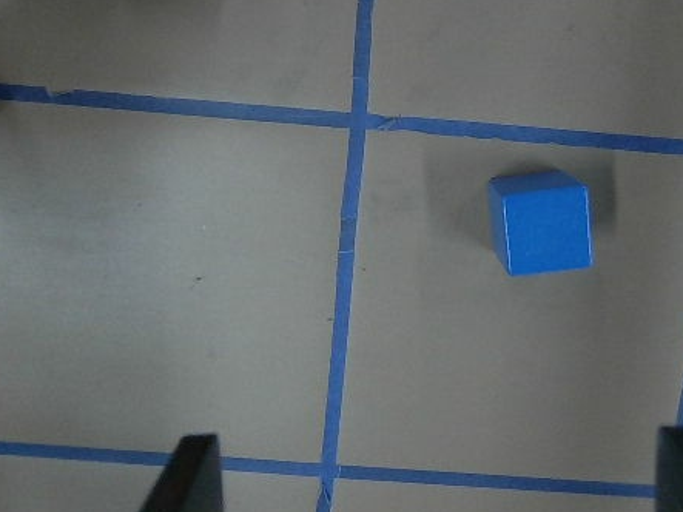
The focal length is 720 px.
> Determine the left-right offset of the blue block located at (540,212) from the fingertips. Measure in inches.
right 3.0 inches
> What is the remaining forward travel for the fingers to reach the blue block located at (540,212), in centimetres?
24.7 centimetres
